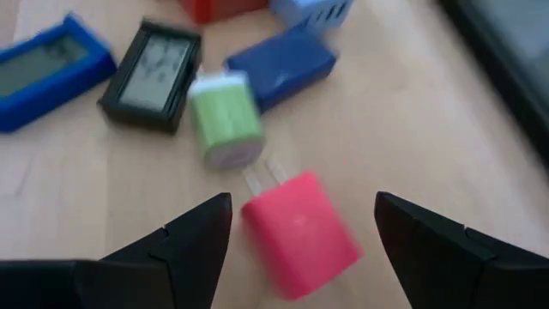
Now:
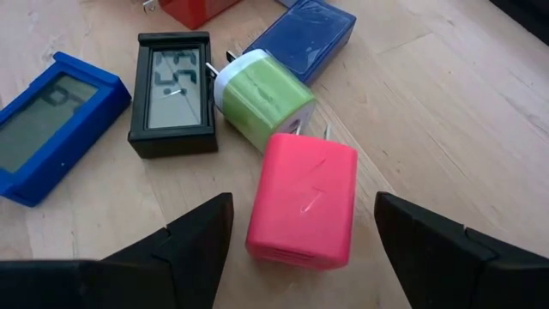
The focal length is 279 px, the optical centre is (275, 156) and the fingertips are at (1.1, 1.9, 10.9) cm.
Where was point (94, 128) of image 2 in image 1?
[76, 85]
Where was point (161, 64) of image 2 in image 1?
[152, 49]
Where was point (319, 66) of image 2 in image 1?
[287, 90]
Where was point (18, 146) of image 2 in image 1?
[8, 81]
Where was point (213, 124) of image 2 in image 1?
[173, 112]
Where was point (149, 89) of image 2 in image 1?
[133, 67]
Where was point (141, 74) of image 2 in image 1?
[132, 52]
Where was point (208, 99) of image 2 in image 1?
[181, 88]
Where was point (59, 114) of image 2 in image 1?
[50, 65]
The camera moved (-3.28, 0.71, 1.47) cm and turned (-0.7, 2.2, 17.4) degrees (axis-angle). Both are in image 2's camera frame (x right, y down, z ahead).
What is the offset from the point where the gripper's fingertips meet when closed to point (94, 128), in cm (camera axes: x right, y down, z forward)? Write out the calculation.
Match in image 1: (76, 85)
Lens distortion: small
Without the rotation = (76, 85) rotated by (0.7, -2.2, -17.4) degrees = (46, 146)
Shift in x = 46 - 94 = -48 px
Pixels from centre = 46 - 275 = -229 px
Depth = (focal length · move right - pixels from centre · move ahead) / shift = (279 · (-3.28) - (-229) · 1.47) / (-48) = (-915.12 - (-336.63)) / (-48) = -578.49 / (-48) = 12.1 cm
Right of the camera = (x - centre x) · depth / focal length = (94 - 275) · 12.1 / 279 = -7.8 cm
Down from the camera = (y - centre y) · depth / focal length = (128 - 156) · 12.1 / 279 = -1.2 cm
Offset = (right, down, depth) - fingertips = (-7.8, -1.2, 12.1) - (1.1, 1.9, 10.9) = (-8.9, -3.1, 1.2) cm
Would closing now pinch that exact spot? no
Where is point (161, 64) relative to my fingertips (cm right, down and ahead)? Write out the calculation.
Match in image 1: (152, 49)
Lens distortion: small
Without the rotation = (152, 49) rotated by (0.7, -2.2, -17.4) degrees = (111, 87)
Shift in x = 111 - 161 = -50 px
Pixels from centre = 111 - 275 = -164 px
Depth = (focal length · move right - pixels from centre · move ahead) / shift = (279 · (-3.28) - (-164) · 1.47) / (-50) = (-915.12 - (-241.08)) / (-50) = -674.04 / (-50) = 13.5 cm
Right of the camera = (x - centre x) · depth / focal length = (161 - 275) · 13.5 / 279 = -5.5 cm
Down from the camera = (y - centre y) · depth / focal length = (64 - 156) · 13.5 / 279 = -4.5 cm
Offset = (right, down, depth) - fingertips = (-5.5, -4.5, 13.5) - (1.1, 1.9, 10.9) = (-6.6, -6.4, 2.6) cm
Would closing now pinch that exact spot? no
